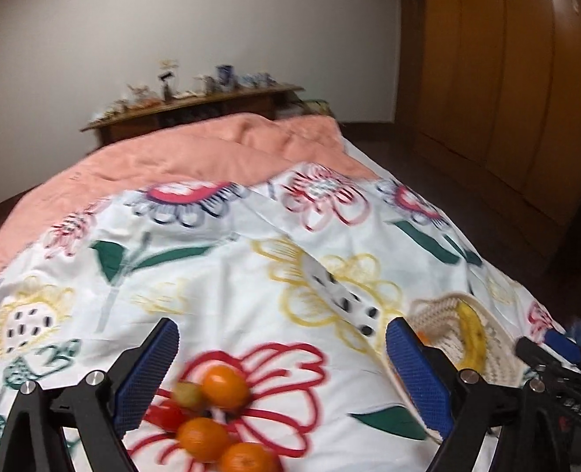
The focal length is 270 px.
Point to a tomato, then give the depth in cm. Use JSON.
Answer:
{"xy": [165, 413], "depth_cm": 16.8}

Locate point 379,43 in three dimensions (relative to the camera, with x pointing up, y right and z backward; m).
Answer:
(2.321, 1.090, -2.535)

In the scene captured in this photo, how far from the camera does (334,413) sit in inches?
6.92

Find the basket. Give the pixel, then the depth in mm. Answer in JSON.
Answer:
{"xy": [491, 354], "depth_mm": 266}

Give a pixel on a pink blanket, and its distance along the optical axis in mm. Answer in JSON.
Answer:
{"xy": [194, 155], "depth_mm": 765}

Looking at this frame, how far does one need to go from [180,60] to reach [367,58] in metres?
2.079

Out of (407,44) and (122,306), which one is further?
(407,44)

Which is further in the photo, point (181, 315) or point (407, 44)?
point (407, 44)

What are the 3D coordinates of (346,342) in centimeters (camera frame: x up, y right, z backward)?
(-10.2, 5.5, -24.3)

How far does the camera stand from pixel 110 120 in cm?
184.3

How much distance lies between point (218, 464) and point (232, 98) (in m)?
2.469

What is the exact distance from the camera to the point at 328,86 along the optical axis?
8.981 feet

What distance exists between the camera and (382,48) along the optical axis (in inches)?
101.95

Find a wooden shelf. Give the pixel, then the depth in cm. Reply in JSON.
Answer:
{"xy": [194, 102], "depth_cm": 196.2}

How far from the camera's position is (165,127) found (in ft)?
6.797

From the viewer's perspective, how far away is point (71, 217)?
0.497 meters

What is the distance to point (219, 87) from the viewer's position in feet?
7.231

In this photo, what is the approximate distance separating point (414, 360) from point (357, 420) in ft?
0.410

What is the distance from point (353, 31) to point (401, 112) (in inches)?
46.22

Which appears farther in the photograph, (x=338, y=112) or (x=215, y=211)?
(x=338, y=112)

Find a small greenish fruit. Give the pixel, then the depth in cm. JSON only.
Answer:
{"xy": [190, 391], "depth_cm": 19.0}

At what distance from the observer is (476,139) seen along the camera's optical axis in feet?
5.033
